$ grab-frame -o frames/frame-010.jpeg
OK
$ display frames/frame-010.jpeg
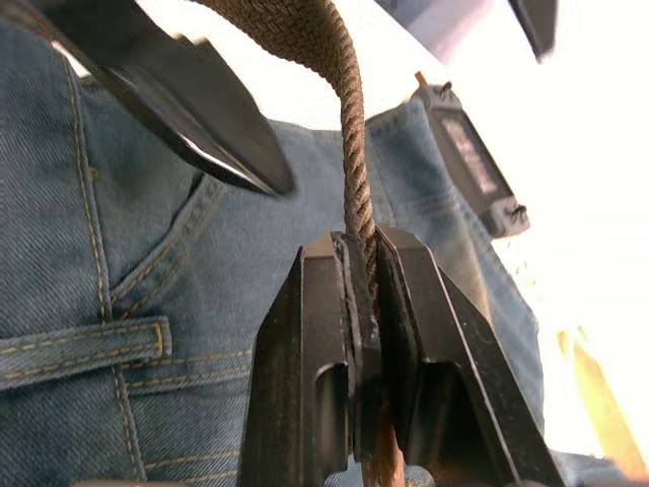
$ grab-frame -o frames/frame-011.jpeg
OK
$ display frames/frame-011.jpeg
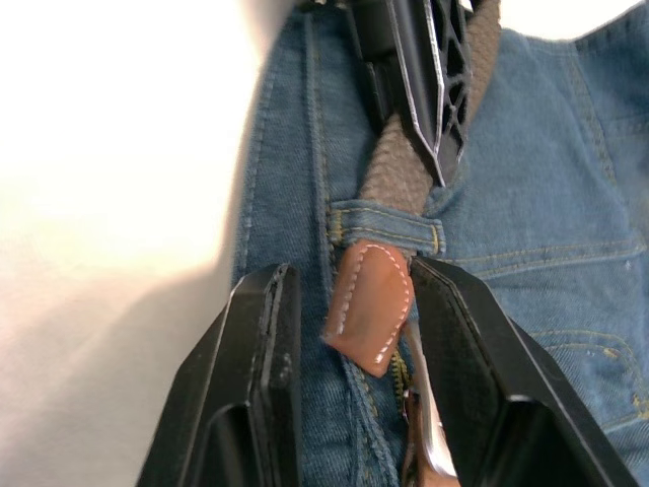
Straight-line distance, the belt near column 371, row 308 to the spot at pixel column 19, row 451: 3.2 inches.
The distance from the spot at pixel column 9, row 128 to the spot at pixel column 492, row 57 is 6.3 inches.
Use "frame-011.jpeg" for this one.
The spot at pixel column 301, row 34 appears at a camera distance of 5.4 inches.
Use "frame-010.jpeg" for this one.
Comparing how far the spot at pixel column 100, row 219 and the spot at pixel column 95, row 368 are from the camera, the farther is the spot at pixel column 100, row 219.
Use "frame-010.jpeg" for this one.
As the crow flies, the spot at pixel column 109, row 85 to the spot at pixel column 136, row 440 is 4.1 inches.
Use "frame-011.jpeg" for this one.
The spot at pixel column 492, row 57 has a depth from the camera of 6.0 inches.
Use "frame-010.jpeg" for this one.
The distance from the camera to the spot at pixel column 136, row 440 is 4.8 inches.
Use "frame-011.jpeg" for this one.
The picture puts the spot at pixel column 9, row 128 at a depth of 3.9 inches.
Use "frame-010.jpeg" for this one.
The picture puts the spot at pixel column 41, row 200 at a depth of 5.3 inches.
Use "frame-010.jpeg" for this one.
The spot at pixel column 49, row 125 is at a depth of 5.9 inches.
